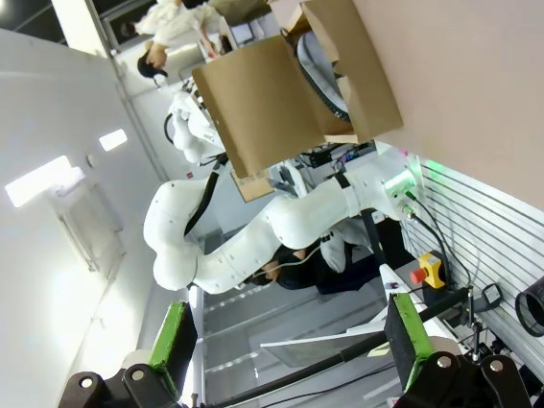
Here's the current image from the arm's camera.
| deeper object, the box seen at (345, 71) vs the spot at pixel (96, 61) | the spot at pixel (96, 61) |
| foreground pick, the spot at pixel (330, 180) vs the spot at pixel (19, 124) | the spot at pixel (330, 180) |
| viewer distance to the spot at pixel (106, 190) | 3.53 m |
